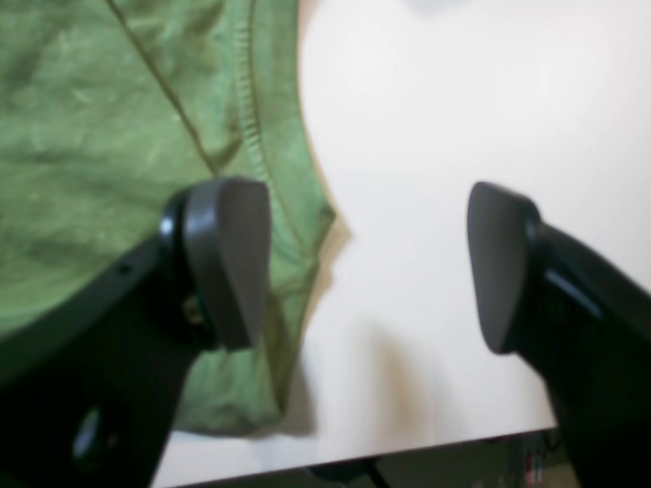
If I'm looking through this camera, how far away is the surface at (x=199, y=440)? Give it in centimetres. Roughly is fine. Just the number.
17

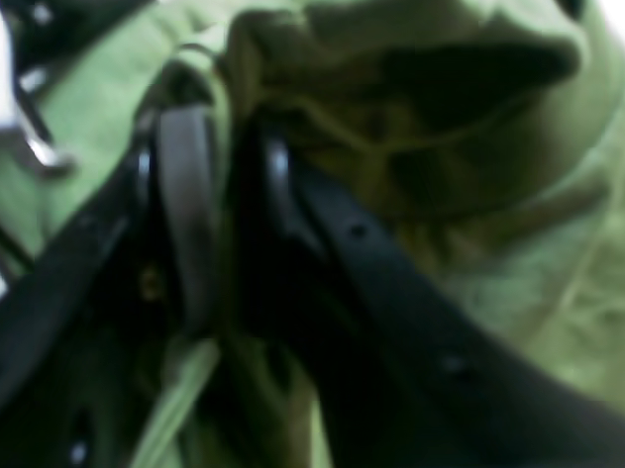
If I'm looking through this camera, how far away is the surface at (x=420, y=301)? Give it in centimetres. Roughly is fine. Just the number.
7

